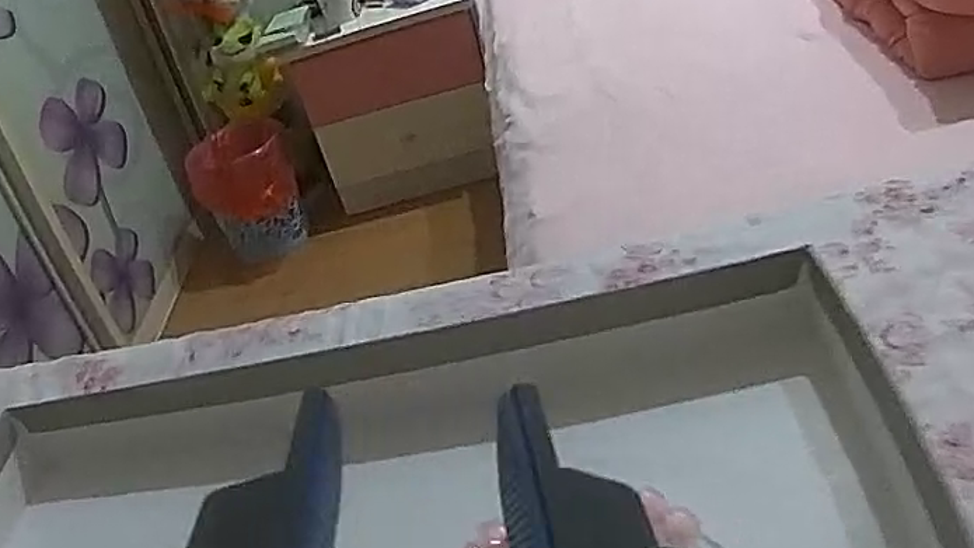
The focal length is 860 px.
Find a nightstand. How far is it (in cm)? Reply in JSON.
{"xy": [391, 91], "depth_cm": 201.1}
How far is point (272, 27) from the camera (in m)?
2.04
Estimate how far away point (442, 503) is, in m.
0.27
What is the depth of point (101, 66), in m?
2.01
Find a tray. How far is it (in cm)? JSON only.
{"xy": [735, 388], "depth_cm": 27.3}
